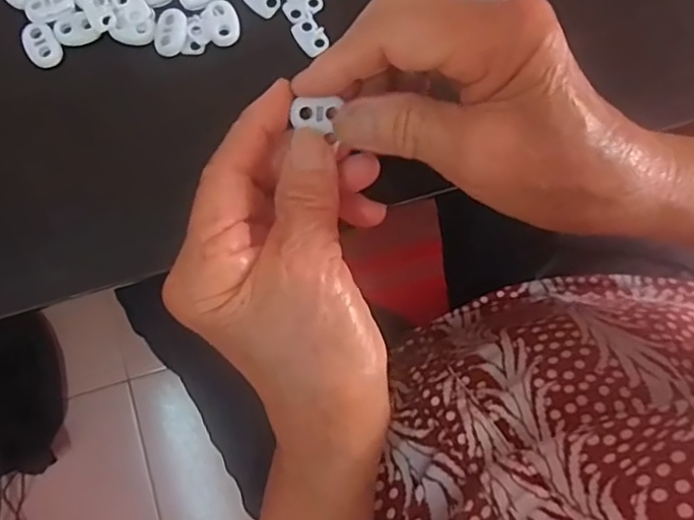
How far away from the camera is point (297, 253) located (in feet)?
0.674

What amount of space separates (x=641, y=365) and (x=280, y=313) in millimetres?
200

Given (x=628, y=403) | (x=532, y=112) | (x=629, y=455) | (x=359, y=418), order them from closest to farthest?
1. (x=532, y=112)
2. (x=359, y=418)
3. (x=629, y=455)
4. (x=628, y=403)

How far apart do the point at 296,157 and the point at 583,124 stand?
0.327ft

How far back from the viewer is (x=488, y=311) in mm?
449

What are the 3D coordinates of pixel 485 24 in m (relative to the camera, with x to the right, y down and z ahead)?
(0.042, -0.073, 0.182)

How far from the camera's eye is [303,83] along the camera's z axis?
0.725ft

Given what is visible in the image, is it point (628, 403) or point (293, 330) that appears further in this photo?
point (628, 403)

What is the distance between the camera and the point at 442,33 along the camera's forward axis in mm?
187

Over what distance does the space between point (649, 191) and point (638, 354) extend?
0.137 meters

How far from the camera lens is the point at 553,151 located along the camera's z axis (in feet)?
0.631

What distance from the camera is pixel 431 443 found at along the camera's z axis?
1.083 feet

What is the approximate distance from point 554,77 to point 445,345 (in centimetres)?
23.7

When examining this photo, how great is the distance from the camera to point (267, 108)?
0.722 ft

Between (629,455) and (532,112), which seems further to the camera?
(629,455)

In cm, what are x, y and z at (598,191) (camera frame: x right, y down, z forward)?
(8.0, -2.3, 19.9)

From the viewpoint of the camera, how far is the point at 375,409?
21.9 centimetres

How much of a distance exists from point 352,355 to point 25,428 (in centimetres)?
93.1

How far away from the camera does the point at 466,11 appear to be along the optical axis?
18.2 centimetres

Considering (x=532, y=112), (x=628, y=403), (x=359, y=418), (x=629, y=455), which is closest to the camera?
(x=532, y=112)

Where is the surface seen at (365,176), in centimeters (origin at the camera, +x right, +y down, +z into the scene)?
(0.7, -3.4, 24.5)

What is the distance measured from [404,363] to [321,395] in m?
0.209

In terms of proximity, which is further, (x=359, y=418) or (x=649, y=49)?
(x=649, y=49)
